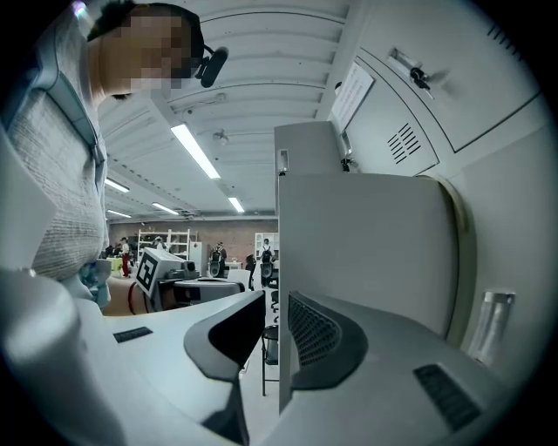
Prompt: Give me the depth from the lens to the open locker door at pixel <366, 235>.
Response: 0.131 metres.

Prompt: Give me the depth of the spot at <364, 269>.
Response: 0.129 metres.

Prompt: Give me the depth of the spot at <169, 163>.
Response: 2.102 metres.

